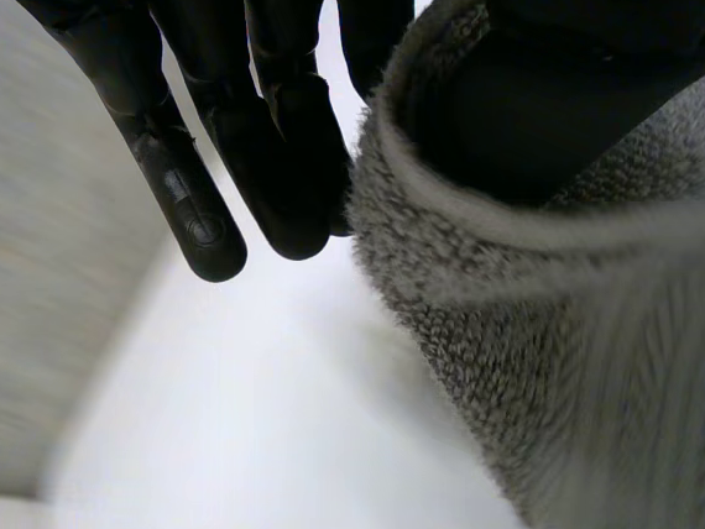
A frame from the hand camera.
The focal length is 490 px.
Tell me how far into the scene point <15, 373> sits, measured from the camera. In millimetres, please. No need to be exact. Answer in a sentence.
It's 540 mm away.
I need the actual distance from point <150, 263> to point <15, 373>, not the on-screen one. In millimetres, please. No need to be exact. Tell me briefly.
187 mm or so.
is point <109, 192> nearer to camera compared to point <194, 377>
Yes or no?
no
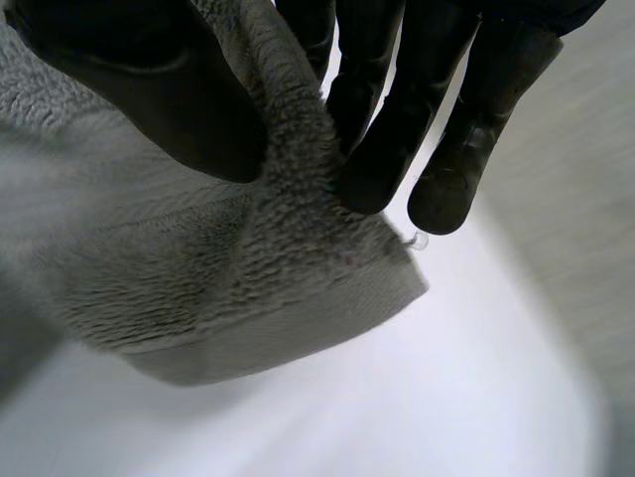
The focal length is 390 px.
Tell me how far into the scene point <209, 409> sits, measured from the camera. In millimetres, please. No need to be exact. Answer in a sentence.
It's 213 mm away.
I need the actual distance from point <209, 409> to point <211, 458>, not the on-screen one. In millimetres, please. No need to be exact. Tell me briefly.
24 mm or so.
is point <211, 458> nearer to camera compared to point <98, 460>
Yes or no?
no
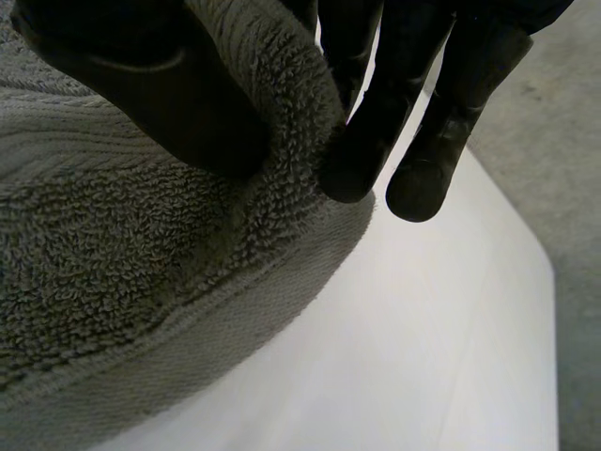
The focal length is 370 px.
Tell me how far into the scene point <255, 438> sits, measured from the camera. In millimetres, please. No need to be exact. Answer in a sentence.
It's 149 mm away.
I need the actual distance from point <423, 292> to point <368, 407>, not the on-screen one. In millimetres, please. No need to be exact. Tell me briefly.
110 mm or so.
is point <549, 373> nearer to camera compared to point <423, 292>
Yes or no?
no
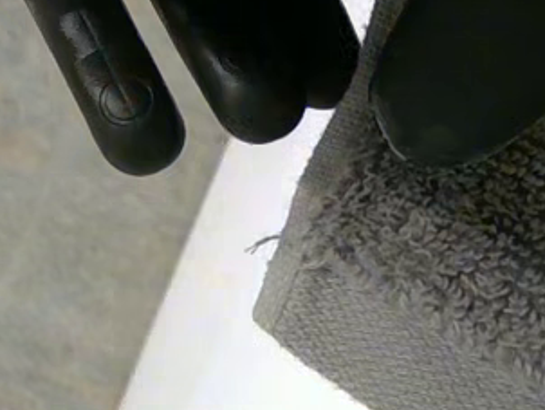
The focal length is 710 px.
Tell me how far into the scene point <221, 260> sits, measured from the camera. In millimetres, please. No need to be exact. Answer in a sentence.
It's 509 mm away.
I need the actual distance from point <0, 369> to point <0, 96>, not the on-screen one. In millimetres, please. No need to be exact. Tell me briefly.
215 mm or so.
